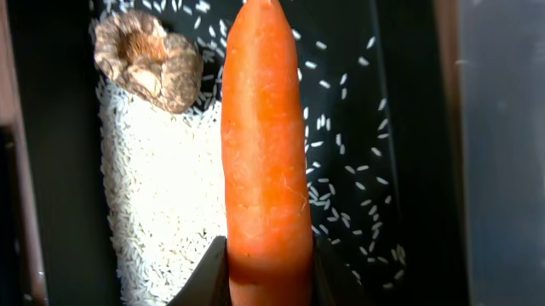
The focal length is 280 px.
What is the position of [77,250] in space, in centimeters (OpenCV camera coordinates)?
(-10.1, 4.9, 14.0)

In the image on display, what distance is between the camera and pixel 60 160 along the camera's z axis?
0.135 m

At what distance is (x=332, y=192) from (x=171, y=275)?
0.103 metres

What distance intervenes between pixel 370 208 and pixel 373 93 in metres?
0.063

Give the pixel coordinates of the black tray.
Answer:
(409, 127)

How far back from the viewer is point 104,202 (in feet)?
0.515

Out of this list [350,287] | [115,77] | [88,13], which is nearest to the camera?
[350,287]

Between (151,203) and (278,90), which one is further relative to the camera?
(151,203)

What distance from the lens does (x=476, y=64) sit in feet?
0.459

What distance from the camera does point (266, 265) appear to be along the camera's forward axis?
7.4 cm

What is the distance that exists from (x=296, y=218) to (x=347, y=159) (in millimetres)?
84

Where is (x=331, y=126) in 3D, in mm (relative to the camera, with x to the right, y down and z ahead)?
(31, -15, 151)

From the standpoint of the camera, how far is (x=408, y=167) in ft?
0.485

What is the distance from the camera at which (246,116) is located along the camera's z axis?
0.247 feet

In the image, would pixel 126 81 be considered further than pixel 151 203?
No

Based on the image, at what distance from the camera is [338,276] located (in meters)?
0.065

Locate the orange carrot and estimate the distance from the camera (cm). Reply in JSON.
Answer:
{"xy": [266, 145], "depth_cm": 7.5}

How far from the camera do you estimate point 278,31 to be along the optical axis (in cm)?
7.7

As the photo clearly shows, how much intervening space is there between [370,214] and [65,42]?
0.611ft
